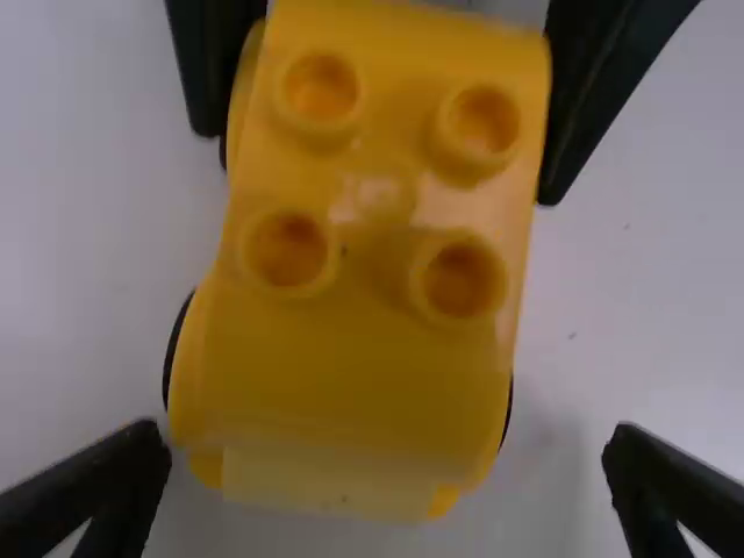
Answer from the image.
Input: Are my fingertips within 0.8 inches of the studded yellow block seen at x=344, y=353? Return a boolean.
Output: false
